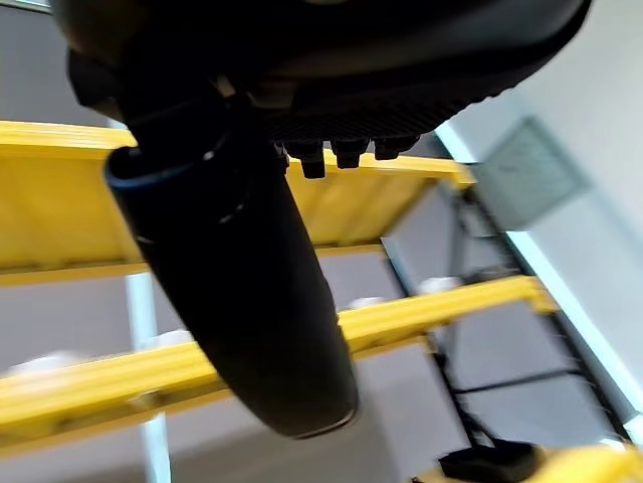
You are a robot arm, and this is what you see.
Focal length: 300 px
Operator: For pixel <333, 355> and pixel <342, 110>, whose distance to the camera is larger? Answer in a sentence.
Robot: Pixel <333, 355> is deeper.
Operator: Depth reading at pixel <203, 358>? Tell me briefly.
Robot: Close to 356 millimeters.
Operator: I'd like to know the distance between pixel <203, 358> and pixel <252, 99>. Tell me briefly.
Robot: Roughly 356 millimeters in a straight line.
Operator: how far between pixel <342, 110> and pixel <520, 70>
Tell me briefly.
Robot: Just about 35 millimeters.
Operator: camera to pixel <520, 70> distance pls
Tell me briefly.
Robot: Maybe 57 millimeters.
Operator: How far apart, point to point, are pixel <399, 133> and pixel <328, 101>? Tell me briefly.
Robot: Somewhere around 24 millimeters.
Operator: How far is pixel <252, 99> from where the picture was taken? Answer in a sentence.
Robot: It's roughly 62 millimeters from the lens.
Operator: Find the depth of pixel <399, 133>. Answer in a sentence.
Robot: It's 78 millimeters away.
